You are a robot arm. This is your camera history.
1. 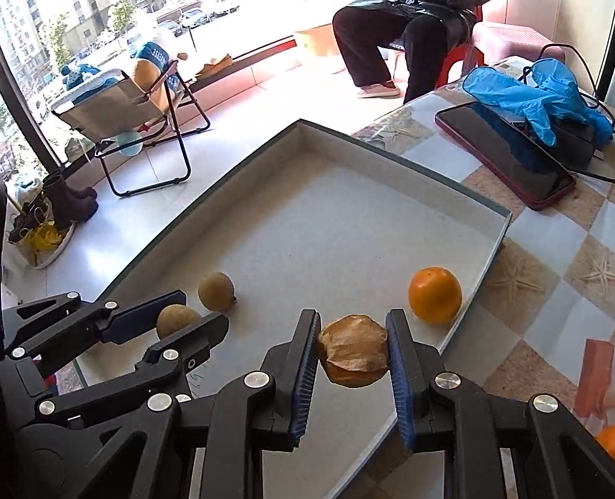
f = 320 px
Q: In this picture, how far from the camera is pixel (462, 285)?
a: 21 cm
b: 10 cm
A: a
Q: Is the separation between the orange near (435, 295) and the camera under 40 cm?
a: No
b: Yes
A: b
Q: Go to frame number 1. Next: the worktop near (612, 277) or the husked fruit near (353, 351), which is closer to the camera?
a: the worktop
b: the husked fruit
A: b
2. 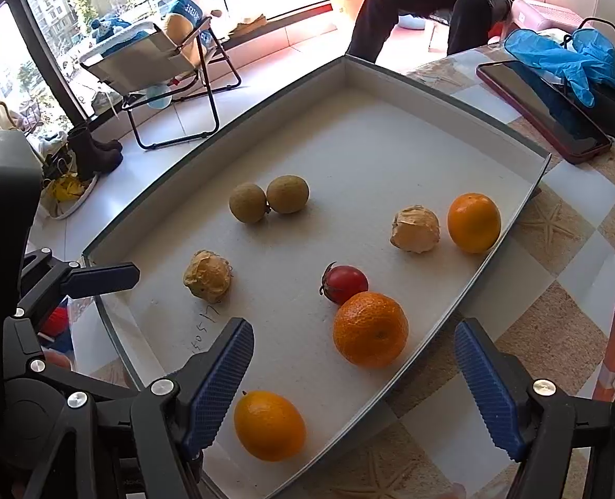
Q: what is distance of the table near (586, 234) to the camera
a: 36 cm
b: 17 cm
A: b
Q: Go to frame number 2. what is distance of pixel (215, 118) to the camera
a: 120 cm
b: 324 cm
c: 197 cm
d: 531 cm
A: a
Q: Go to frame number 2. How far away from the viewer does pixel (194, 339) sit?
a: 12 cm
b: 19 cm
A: b
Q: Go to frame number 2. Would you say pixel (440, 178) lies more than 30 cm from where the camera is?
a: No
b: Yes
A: a
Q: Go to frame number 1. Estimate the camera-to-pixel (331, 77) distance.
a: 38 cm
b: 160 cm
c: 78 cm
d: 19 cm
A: b
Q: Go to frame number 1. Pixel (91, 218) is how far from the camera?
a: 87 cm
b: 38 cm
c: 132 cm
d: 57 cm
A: c
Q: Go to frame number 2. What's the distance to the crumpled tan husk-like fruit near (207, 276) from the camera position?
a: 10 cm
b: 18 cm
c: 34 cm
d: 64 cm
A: b
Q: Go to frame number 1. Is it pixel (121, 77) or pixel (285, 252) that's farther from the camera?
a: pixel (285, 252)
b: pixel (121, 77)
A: b
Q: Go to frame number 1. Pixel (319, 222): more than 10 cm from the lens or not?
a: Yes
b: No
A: a
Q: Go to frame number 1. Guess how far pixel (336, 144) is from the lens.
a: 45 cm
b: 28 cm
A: b
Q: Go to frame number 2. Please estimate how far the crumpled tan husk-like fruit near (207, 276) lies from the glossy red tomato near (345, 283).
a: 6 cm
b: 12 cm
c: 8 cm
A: c
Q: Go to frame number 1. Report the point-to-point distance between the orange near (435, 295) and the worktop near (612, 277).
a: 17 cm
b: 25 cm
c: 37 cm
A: a
